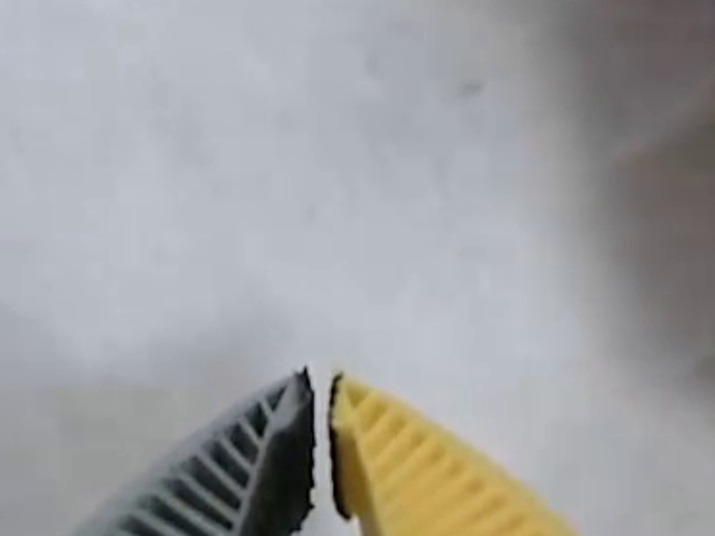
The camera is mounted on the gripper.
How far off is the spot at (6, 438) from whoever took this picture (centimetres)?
The camera is 16.5 cm from the spot at (6, 438).
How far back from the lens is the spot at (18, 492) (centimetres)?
16.3 cm from the camera.
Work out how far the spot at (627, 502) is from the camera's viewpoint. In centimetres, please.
I'd say 15.9 cm.
